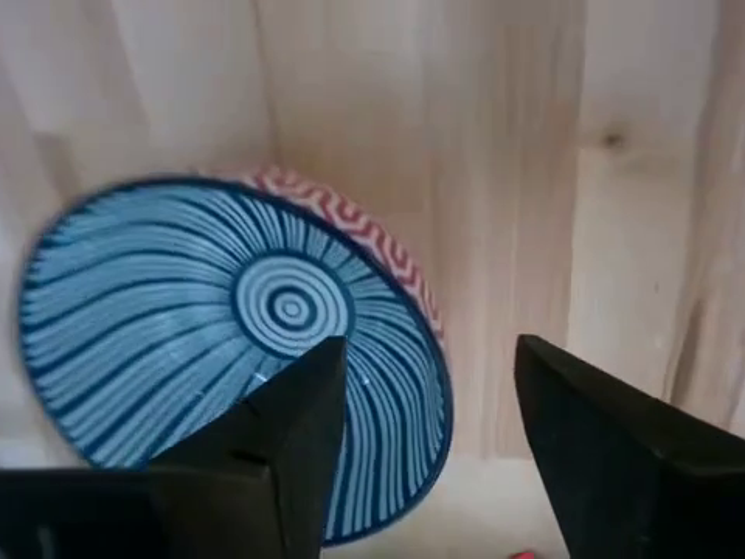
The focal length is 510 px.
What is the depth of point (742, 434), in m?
0.174
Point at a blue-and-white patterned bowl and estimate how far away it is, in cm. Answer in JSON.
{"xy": [211, 357], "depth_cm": 16.9}
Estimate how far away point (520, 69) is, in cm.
14.0
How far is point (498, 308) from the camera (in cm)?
17.1
